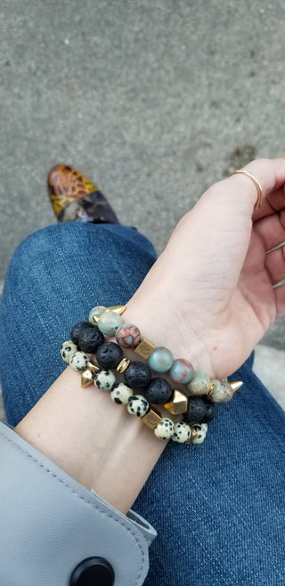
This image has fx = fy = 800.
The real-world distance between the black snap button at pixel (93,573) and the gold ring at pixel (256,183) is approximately 19.1 cm.
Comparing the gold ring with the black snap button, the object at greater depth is the gold ring.
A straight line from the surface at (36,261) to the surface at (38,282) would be 1.6 cm long.
